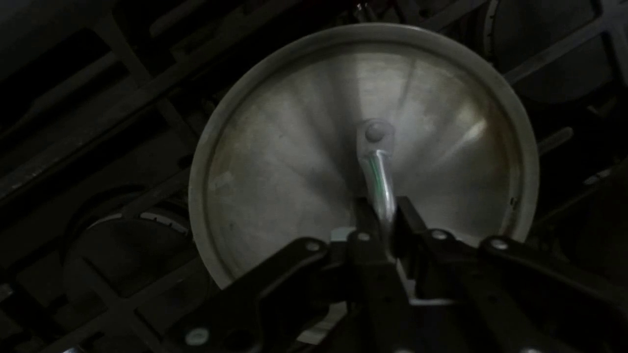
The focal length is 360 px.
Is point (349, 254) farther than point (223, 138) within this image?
No

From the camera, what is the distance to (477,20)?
9.71 inches

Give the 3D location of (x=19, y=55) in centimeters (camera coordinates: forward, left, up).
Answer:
(21.0, 17.3, 7.2)

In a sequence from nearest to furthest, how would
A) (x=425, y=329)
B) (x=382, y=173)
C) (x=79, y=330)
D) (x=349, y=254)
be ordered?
(x=425, y=329) → (x=349, y=254) → (x=382, y=173) → (x=79, y=330)

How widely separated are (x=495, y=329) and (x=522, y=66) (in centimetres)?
19.7

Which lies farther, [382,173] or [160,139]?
[160,139]

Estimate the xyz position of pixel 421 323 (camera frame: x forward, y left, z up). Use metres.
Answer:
(0.088, -0.026, -0.036)

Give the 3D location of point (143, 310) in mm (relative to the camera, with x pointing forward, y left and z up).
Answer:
(271, 130, -100)

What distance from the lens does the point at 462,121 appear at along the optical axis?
180 mm

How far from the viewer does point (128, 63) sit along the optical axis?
0.216 m

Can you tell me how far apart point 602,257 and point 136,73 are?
0.310 metres

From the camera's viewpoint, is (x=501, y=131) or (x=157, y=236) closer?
(x=501, y=131)

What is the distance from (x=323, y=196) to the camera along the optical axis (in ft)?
0.601

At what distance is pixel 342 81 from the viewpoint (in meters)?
0.175

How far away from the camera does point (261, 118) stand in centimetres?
18.2

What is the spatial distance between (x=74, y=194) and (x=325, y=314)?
0.822ft

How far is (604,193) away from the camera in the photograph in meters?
0.237

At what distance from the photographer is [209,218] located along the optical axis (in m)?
0.190

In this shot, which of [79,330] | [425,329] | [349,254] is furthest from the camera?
[79,330]

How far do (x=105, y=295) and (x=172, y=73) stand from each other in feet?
0.505

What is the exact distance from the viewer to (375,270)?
10.0 cm

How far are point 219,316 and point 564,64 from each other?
0.893 ft

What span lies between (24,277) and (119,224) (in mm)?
115
